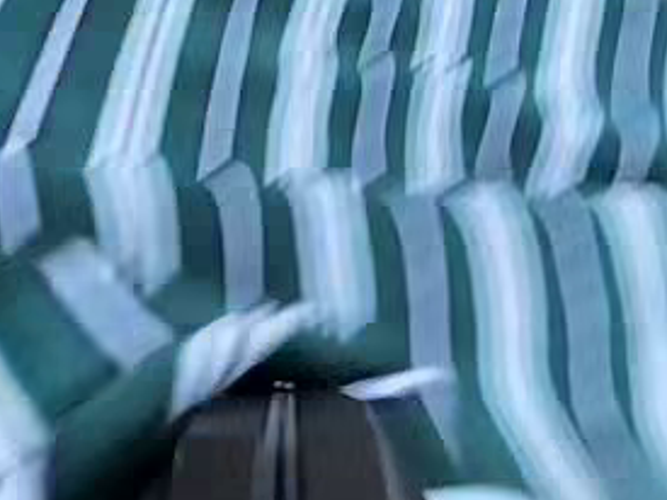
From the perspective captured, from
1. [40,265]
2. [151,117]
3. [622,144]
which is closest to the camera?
[40,265]

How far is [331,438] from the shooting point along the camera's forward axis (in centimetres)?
7.5

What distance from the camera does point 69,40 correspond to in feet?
0.525

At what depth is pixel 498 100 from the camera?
204 mm

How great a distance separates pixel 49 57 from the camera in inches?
6.08

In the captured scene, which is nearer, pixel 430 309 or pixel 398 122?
pixel 430 309

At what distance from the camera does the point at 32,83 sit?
0.148 meters

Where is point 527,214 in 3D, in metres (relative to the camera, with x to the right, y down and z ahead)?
(0.042, -0.007, 0.166)

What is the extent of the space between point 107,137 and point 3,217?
0.097ft

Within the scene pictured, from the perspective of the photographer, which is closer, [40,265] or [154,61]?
[40,265]

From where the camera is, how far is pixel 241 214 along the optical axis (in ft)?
0.463

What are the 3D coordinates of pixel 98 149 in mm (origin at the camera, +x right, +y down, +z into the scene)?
(-45, -19, 142)

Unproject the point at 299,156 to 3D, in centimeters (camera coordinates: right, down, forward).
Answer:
(-0.7, -2.0, 16.1)

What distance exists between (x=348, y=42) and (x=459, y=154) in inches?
1.71

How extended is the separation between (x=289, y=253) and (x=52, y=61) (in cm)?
6.5

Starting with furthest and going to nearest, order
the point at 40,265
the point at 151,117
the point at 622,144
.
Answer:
the point at 622,144 > the point at 151,117 > the point at 40,265

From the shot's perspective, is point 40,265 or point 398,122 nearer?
point 40,265

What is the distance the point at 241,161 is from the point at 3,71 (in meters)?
0.050

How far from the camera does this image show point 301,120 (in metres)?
0.171

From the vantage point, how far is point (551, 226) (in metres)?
0.166

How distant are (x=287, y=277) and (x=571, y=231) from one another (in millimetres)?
69

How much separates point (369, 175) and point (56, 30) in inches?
2.90

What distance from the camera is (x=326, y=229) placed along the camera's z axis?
0.145 meters
